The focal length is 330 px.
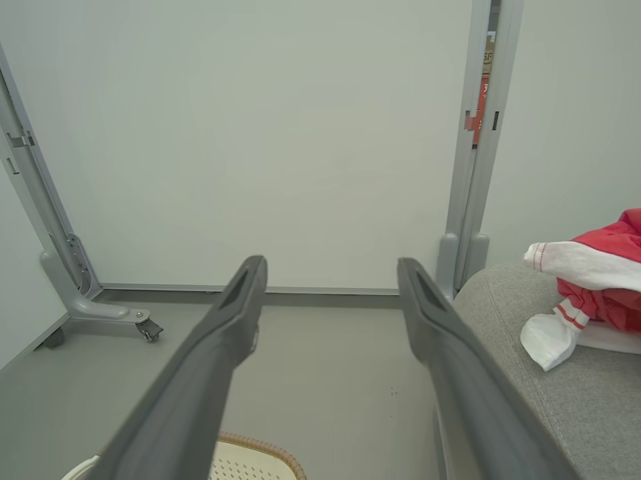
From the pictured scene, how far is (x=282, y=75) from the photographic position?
2.098ft

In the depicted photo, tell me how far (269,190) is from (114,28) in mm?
440

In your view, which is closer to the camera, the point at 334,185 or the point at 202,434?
the point at 202,434

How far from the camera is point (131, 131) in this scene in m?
0.722

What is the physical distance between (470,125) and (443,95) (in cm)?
8.2

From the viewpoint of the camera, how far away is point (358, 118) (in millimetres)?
662

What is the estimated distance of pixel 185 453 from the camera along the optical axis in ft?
0.190

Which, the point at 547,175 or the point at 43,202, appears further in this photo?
the point at 43,202

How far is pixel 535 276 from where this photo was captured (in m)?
0.405

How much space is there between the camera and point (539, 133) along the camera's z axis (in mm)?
639

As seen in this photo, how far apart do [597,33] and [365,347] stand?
0.759 metres

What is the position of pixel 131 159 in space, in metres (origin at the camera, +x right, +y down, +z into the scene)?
(-0.438, -0.187, 0.753)

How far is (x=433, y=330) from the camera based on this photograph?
78 millimetres

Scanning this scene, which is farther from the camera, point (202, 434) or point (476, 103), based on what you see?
point (476, 103)

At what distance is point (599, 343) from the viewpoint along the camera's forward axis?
287 millimetres

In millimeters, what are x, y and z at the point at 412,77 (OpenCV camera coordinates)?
(175, -310, 620)

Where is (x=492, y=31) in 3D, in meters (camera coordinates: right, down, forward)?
(0.312, -0.380, 0.581)

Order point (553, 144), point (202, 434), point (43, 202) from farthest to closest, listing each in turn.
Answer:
point (43, 202) > point (553, 144) > point (202, 434)

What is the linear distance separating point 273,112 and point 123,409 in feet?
2.244

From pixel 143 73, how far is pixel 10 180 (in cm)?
36.3

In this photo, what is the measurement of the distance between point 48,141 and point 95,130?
0.136 m

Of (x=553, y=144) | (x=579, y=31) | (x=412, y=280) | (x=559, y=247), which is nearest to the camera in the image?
(x=412, y=280)

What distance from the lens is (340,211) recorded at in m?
0.757
